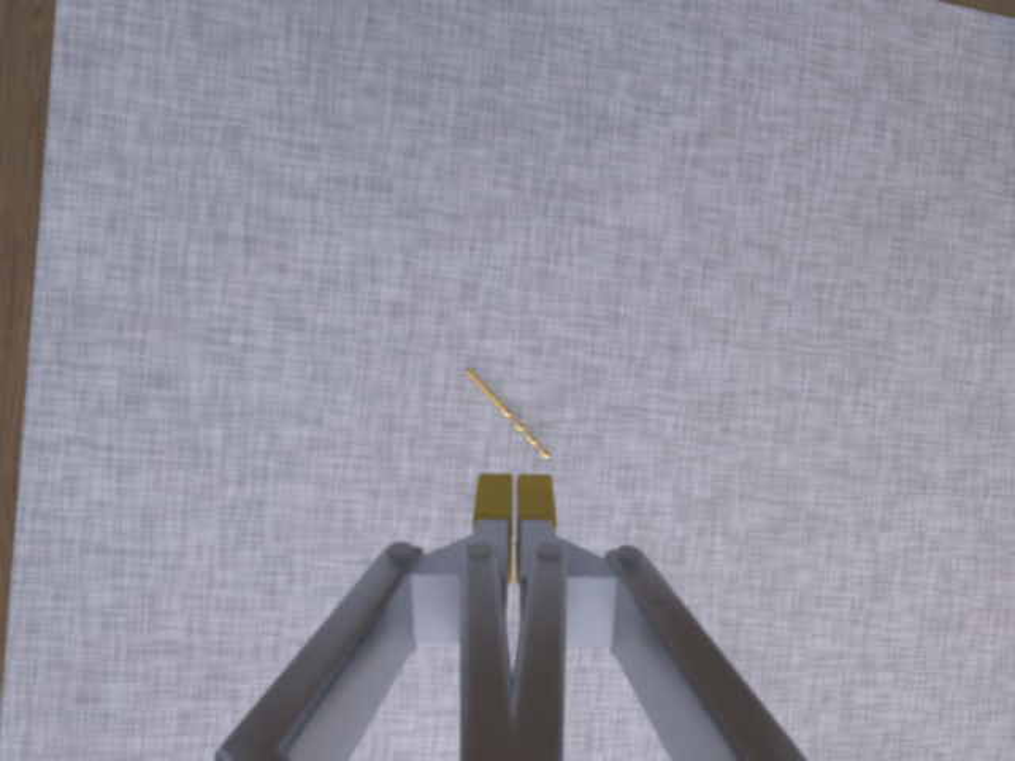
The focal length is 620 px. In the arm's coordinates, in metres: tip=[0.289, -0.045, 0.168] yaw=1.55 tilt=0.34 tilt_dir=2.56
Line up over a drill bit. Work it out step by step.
Drill bit: pixel (505, 409)
Where the gripper would land: (464, 439)
Offset right in the picture: about 0.018 m
Offset up in the picture: about 0.013 m
Picture right, in the arm's axes = (cos(yaw), sin(yaw)) = (cos(1.55), sin(1.55)) = (0.021, 1.000)
Picture up, in the arm's axes = (-sin(yaw), cos(yaw)) = (-1.000, 0.021)
Move = offset right * picture right + offset up * picture up = 0.018 * (0.021, 1.000) + 0.013 * (-1.000, 0.021) = (-0.013, 0.018) m
Goal = tip + move = (0.289, -0.045) + (-0.013, 0.018) = (0.276, -0.027) m
Distance to move = sqrt((-0.013)^2 + 0.018^2) = 0.022 m
Lined up before the move (within 0.02 m)? 0.022 >= 0.02, so no
